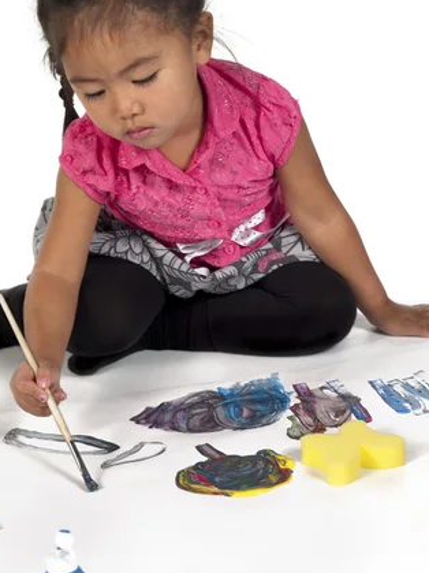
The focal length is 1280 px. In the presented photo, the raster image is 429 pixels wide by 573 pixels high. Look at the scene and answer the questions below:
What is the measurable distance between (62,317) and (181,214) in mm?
275

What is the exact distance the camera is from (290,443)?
186 centimetres

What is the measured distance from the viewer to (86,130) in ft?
6.84

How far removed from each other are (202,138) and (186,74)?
22cm

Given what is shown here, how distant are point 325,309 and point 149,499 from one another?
23.8 inches

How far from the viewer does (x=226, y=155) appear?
2117mm

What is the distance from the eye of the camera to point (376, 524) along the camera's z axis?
1616 mm

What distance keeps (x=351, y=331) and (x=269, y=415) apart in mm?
404

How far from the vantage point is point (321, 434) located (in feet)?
6.12

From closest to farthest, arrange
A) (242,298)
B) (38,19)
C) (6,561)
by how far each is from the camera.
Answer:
(6,561) → (38,19) → (242,298)

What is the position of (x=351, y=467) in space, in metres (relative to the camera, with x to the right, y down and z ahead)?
(0.19, 0.24, 1.73)

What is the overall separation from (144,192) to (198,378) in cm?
32

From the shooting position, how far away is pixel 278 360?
7.24 ft

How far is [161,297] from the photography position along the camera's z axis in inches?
86.9

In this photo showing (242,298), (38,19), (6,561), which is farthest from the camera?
(242,298)

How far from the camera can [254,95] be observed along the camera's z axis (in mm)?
2142

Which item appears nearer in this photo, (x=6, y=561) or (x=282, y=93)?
(x=6, y=561)

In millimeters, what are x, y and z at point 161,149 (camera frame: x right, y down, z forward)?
(-86, -222, 2087)

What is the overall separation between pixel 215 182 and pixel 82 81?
1.23 feet

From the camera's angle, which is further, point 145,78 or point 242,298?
point 242,298

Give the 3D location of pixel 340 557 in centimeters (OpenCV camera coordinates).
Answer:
(15, 33, 155)

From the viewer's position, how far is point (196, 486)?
68.7 inches
